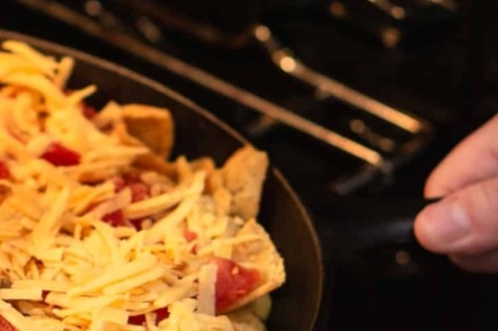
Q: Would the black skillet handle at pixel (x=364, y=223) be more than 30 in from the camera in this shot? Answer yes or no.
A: No.
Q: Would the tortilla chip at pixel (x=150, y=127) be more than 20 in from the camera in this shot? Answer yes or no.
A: Yes.
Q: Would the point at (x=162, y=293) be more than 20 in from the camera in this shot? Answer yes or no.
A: Yes.
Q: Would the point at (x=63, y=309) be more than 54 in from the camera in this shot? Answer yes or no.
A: No.
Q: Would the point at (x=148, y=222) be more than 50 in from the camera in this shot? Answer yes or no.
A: No.
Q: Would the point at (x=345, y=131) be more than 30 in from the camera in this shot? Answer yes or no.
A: Yes.
